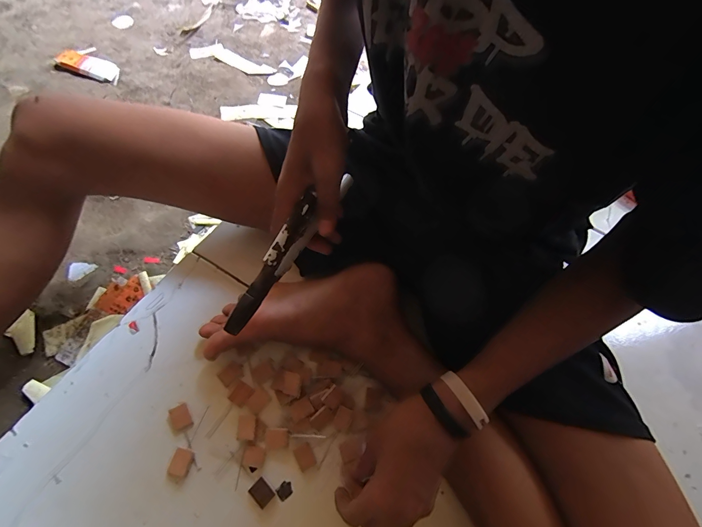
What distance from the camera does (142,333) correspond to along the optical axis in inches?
16.31

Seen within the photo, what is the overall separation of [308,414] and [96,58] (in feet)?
2.971

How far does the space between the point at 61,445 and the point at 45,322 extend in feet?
0.799

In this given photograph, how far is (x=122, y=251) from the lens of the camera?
1.826ft

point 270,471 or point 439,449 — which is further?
point 270,471

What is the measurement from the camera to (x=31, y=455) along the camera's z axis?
347 mm

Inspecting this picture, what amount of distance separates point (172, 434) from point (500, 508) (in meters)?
0.340

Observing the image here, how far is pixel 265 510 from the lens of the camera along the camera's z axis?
0.343 m

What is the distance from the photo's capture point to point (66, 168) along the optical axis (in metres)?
0.377

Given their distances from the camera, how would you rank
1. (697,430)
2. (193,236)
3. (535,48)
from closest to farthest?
(535,48)
(697,430)
(193,236)

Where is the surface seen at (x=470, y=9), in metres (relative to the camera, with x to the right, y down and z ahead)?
(0.073, -0.155, 0.204)

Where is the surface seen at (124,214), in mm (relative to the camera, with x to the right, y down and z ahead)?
(-400, -86, 593)

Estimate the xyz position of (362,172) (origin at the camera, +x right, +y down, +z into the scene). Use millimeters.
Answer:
(13, -104, 385)

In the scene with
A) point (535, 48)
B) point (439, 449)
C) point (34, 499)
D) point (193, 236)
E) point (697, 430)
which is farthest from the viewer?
point (193, 236)

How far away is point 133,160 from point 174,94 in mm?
450

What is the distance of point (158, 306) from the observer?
431 mm

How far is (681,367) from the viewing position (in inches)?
18.80

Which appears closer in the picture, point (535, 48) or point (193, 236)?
point (535, 48)

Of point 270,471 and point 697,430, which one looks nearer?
point 270,471

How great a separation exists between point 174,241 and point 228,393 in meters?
0.319

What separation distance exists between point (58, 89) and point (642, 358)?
1195 mm

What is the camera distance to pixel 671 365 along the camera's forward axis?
0.480m

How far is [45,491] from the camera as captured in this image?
336 millimetres
